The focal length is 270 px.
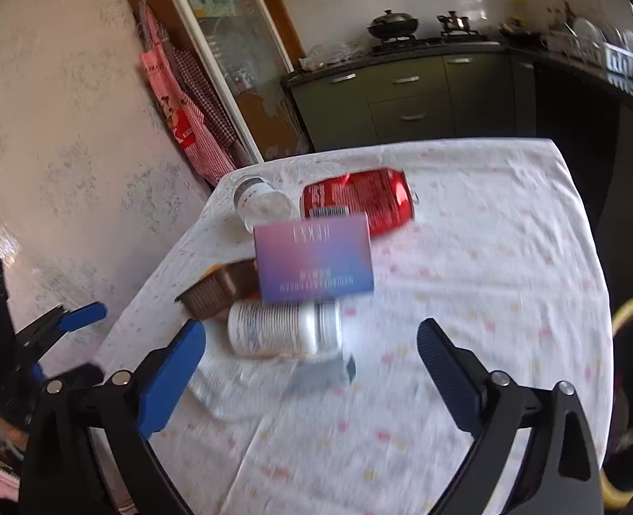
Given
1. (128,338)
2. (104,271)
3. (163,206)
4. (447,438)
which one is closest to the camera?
(447,438)

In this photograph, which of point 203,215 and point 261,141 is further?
point 261,141

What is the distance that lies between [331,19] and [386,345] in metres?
2.011

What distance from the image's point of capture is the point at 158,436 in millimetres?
187

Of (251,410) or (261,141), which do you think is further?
(261,141)

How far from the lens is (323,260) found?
0.176 m

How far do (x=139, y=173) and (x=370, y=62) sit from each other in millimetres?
1230

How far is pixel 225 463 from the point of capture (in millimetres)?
160

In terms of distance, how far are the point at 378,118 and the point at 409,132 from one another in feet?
0.618

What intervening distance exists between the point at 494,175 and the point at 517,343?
22.6cm

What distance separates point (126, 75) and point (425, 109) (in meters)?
1.472

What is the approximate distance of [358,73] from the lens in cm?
118.6

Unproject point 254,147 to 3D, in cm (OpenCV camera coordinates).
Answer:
(-25.8, -46.0, 104.4)

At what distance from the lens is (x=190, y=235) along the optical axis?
0.445 m

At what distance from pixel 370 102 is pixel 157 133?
1.093 m

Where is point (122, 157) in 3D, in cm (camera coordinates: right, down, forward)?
(-73.5, -37.2, 77.8)

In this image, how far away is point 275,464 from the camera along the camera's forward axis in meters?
0.153

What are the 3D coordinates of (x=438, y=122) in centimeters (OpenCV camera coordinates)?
(67.7, -73.7, 124.9)

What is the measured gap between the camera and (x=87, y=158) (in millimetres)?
640

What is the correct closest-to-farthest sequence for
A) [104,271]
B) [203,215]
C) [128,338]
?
[128,338] → [203,215] → [104,271]

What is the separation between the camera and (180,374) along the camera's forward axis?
85 millimetres

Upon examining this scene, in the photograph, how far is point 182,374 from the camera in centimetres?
8.7

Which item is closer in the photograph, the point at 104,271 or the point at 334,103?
the point at 104,271
